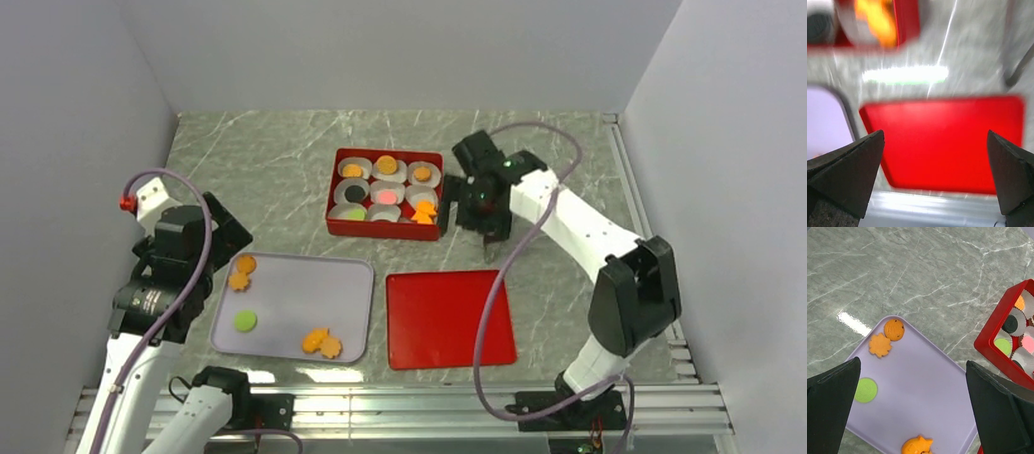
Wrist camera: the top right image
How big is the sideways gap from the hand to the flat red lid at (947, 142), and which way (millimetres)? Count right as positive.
+15
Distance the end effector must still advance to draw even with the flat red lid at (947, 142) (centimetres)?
7.8
